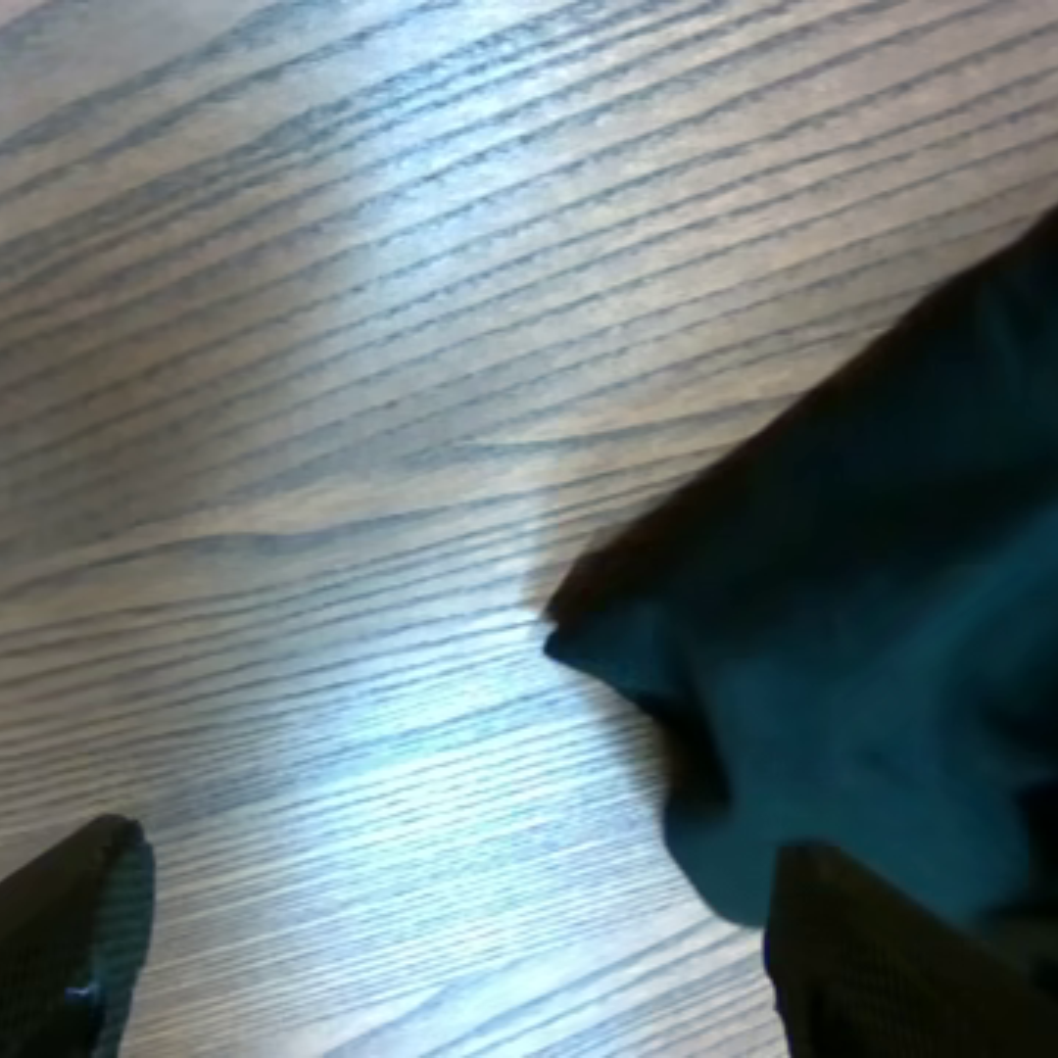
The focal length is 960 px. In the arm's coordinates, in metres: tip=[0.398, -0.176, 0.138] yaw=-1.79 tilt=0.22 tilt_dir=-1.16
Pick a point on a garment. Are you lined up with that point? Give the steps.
Garment: pixel (938, 618)
Going straight down, the gripper lands at: (359, 479)
Offset right in the image ≈ 0.145 m
Offset up in the image ≈ -0.035 m
Image right, in the arm's axes = (cos(yaw), sin(yaw)) = (cos(-1.79), sin(-1.79)) = (-0.217, -0.976)
Image up, in the arm's axes = (-sin(yaw), cos(yaw)) = (0.976, -0.217)
Move = offset right × image right + offset up × image up = 0.145 × (-0.217, -0.976) + (-0.035) × (0.976, -0.217) = (-0.066, -0.134) m
Goal = tip + move = (0.398, -0.176) + (-0.066, -0.134) = (0.332, -0.310) m
Length of the move = √((-0.066)² + (-0.134)²) = 0.149 m
Lined up (within 0.02 m)? 0.149 ≥ 0.02, so no
